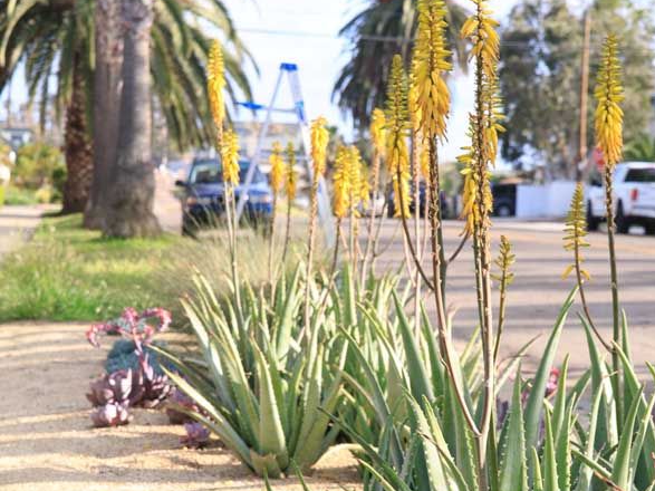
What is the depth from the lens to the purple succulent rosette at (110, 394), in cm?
742.2
